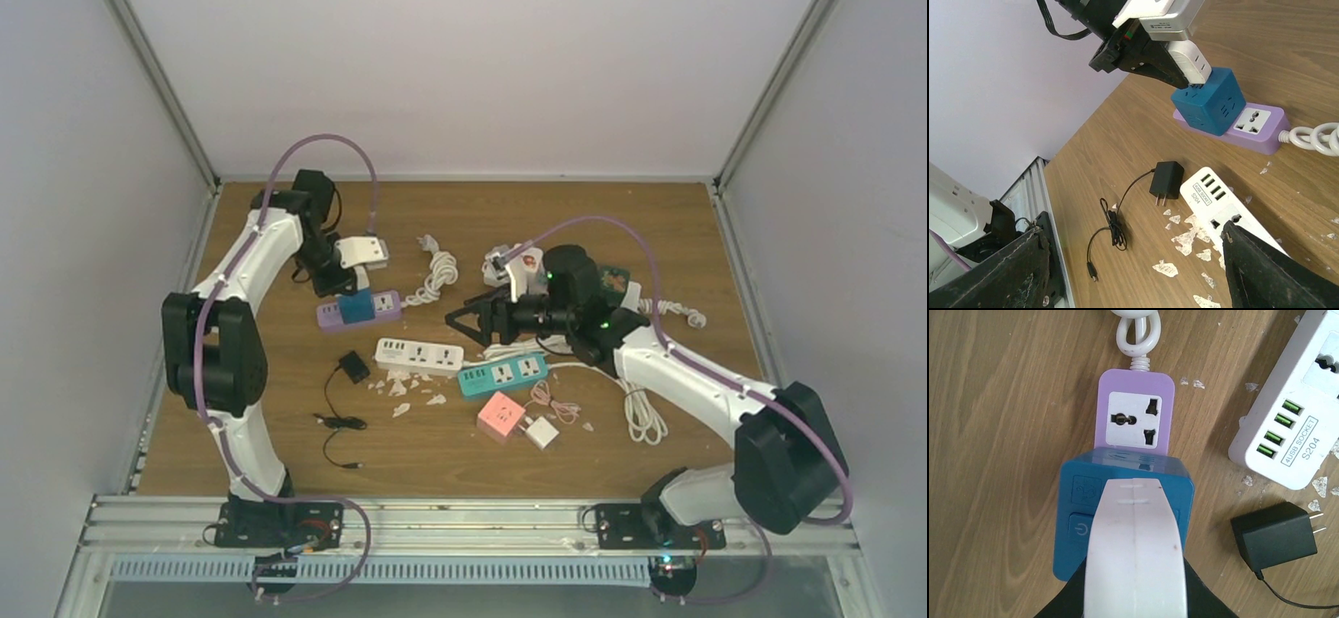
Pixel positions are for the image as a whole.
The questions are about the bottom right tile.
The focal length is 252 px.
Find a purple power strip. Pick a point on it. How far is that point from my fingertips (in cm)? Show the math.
Where the fingertips would meet: pixel (1134, 557), depth ≈ 9.5 cm
Purple power strip: pixel (1134, 413), depth ≈ 16.1 cm
Ahead = object depth - fingertip depth = 16.1 - 9.5 = 6.6 cm
Right of the fingertips ≈ 0.0 cm
Down from the fingertips ≈ -6.8 cm
Total distance = √(ahead² + right² + down²) = √(6.6² + 0.0² + (-6.8)²) = 9.5 cm
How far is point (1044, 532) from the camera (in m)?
0.21
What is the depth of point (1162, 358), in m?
0.18
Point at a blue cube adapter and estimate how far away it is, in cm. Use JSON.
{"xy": [1079, 503], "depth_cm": 11.0}
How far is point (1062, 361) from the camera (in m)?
0.19
